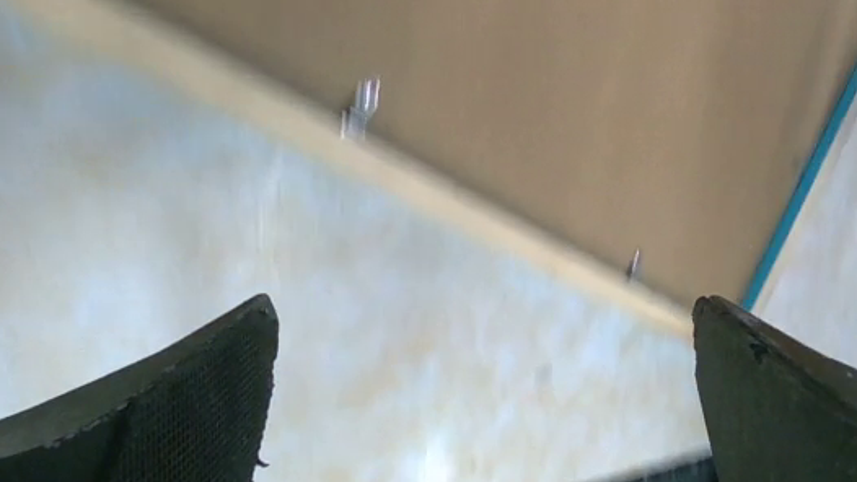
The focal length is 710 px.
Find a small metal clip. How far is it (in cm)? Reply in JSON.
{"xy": [357, 114], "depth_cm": 24.6}
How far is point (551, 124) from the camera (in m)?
0.304
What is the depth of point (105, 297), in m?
0.212
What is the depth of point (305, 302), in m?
0.256
